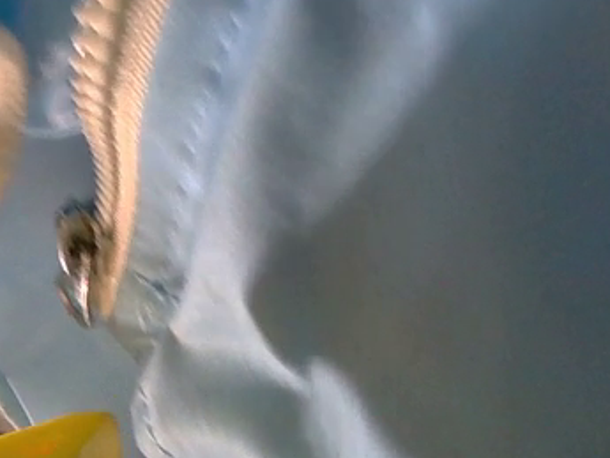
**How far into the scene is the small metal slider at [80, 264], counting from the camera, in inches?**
5 inches.

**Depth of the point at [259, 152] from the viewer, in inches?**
4 inches.

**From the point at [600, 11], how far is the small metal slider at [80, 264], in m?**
0.09 metres.

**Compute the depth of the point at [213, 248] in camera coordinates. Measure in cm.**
10 centimetres.

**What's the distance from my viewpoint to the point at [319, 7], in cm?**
8 centimetres.

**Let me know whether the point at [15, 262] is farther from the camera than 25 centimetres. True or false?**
False.

